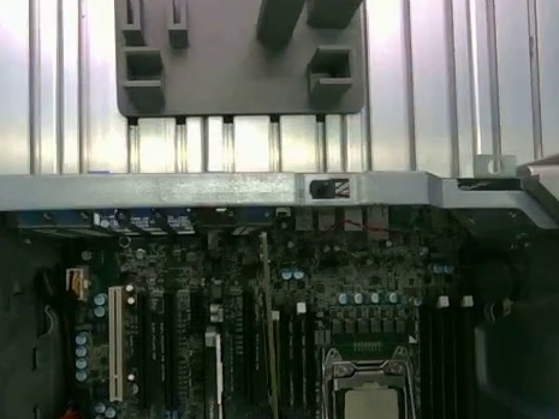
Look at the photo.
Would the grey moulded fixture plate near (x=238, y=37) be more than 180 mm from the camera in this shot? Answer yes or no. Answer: yes
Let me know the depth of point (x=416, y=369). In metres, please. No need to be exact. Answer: 0.39 m
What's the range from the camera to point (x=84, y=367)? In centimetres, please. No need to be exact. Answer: 34 cm
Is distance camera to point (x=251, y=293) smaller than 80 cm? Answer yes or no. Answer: yes
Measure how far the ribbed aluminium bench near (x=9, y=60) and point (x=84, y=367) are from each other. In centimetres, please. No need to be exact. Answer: 26 cm
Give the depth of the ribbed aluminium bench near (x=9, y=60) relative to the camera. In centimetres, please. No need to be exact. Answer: 39 cm
